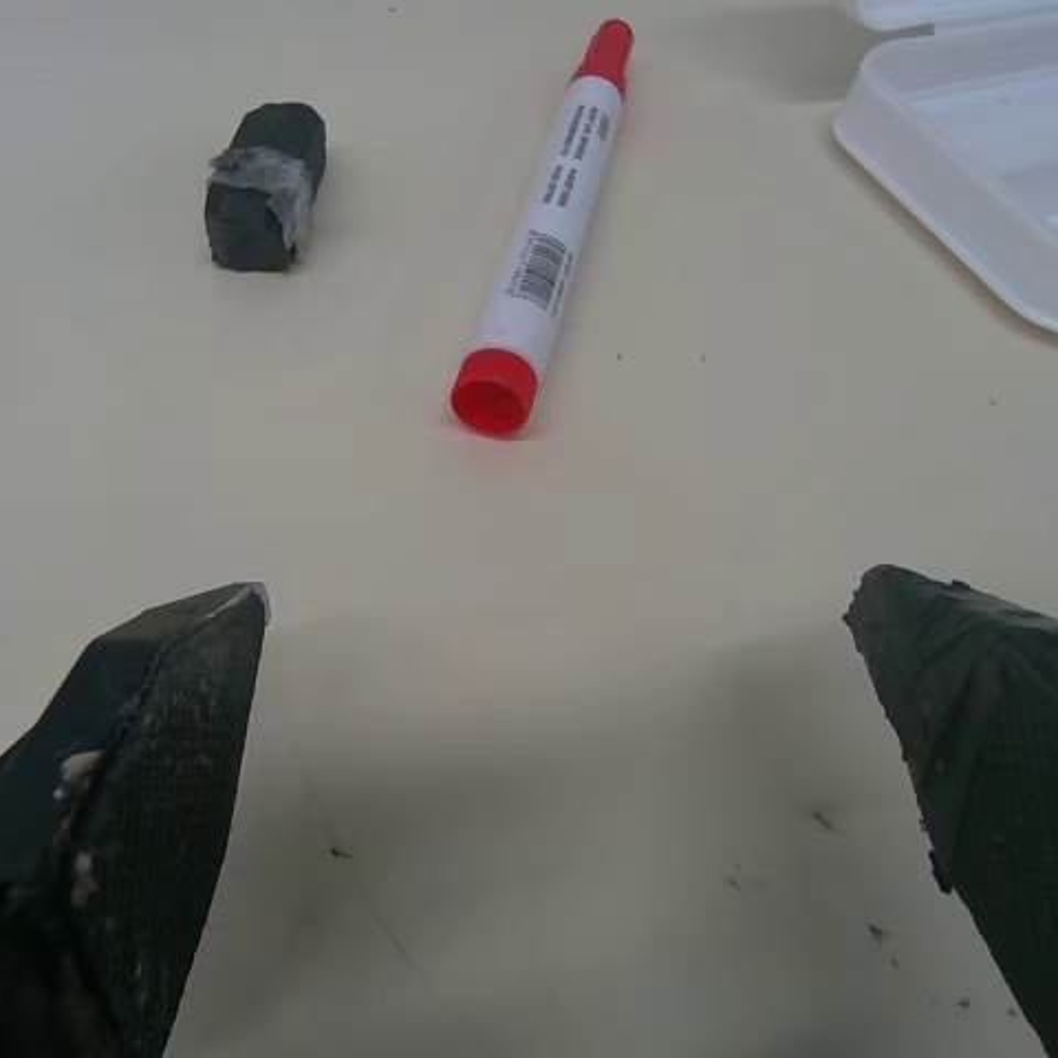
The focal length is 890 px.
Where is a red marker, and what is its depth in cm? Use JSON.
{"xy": [552, 219], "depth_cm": 16.8}
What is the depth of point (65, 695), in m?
0.07
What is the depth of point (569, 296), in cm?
17.4
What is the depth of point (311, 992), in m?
0.10
